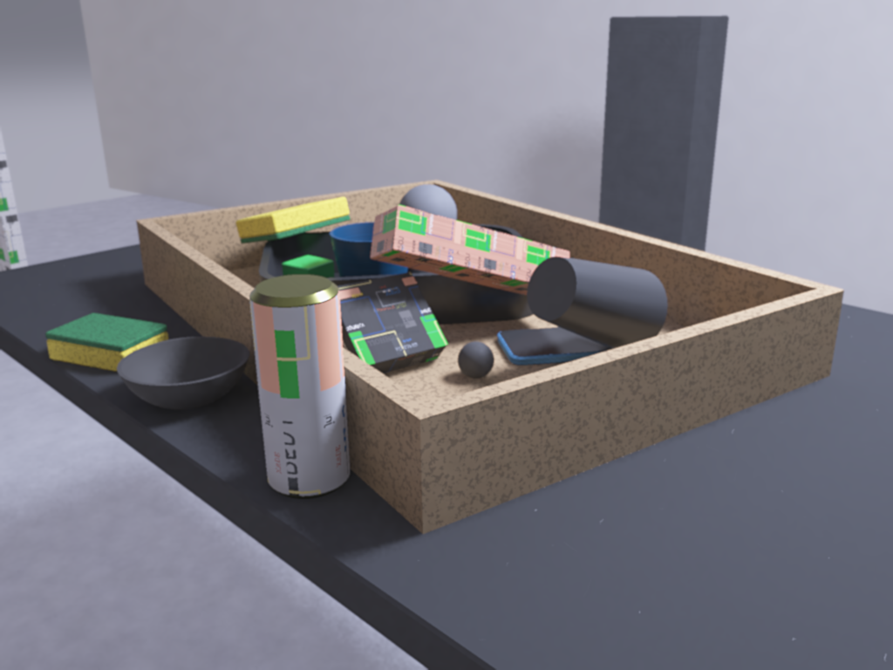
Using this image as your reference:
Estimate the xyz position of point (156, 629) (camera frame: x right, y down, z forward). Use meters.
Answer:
(-0.515, 0.523, 1.482)

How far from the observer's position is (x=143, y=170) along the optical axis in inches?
200.88

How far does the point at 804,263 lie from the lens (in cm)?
294.0

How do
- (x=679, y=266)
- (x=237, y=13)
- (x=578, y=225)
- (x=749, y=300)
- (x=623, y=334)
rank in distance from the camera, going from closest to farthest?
(x=623, y=334)
(x=749, y=300)
(x=679, y=266)
(x=578, y=225)
(x=237, y=13)

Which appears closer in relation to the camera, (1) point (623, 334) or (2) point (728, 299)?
(1) point (623, 334)

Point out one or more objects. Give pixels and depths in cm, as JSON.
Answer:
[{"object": "ball", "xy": [475, 359], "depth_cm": 67.3}, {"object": "cup", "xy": [598, 300], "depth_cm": 64.6}]

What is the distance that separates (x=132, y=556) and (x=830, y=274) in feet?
7.89

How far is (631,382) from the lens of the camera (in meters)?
0.56

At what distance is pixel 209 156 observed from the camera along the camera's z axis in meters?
4.69

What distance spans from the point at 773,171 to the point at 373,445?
2.74m

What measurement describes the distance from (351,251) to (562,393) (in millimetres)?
349

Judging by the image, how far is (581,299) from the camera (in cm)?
63.6

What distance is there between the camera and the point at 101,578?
63.69 inches

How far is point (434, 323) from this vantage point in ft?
2.36

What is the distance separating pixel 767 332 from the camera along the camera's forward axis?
2.053 feet

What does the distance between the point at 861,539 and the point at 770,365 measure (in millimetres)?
187

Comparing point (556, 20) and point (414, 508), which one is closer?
point (414, 508)

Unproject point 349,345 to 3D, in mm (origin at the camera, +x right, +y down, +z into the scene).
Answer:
(-80, 8, 683)
